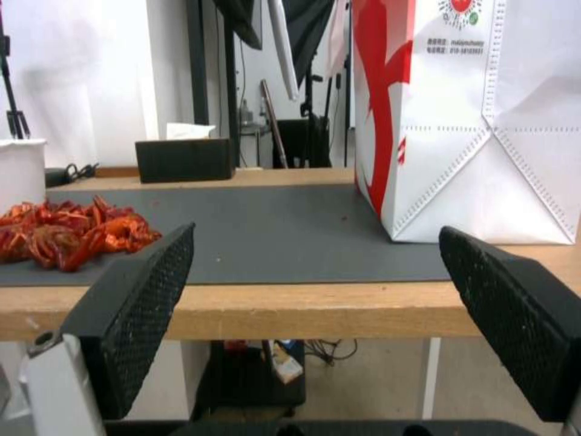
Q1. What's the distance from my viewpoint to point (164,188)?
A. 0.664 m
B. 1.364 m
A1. A

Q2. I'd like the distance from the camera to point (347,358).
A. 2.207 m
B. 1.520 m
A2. B

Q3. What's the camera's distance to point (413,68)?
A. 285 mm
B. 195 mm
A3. A

